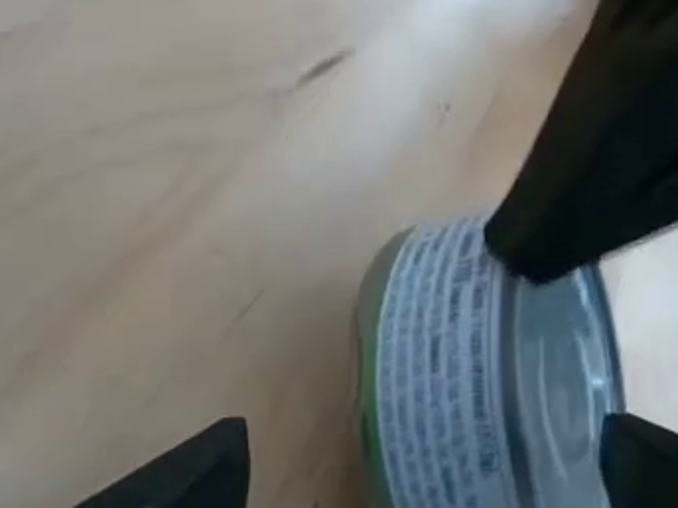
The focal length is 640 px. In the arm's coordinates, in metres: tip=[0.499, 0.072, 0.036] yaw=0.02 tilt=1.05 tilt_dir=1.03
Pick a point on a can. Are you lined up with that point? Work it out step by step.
Can: at (487, 347)
Where the gripper would land if it went straight down: (279, 490)
Error right in the image ≈ 0.006 m
Error up in the image ≈ 0.017 m
Image right, in the arm's axes = (cos(yaw), sin(yaw)) = (cos(0.02), sin(0.02)) = (1.000, 0.020)
Image up, in the arm's axes = (-sin(yaw), cos(yaw)) = (-0.020, 1.000)
Move = error right × image right + error up × image up = 0.006 × (1.000, 0.020) + 0.017 × (-0.020, 1.000) = (0.006, 0.017) m
New position = tip + move = (0.499, 0.072) + (0.006, 0.017) = (0.505, 0.089) m
Distance to move = √(0.006² + 0.017²) = 0.018 m
Lined up (within 0.02 m)? 0.018 < 0.02, so yes
